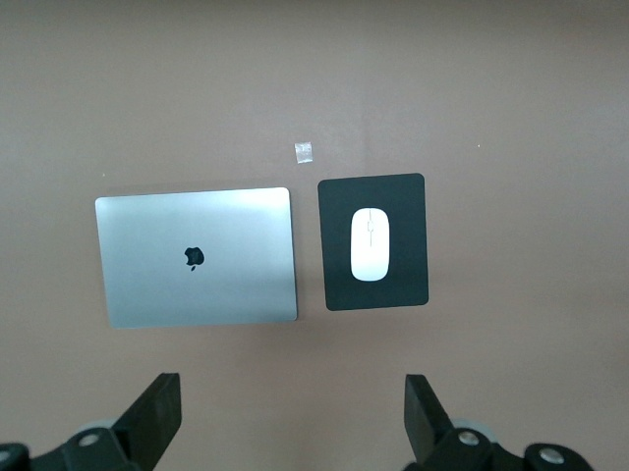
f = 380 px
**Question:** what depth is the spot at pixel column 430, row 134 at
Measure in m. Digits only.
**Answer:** 0.572

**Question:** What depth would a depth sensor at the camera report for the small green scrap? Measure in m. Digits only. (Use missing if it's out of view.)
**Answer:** missing

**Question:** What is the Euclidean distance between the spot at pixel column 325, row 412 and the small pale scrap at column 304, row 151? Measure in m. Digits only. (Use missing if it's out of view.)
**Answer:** 0.428

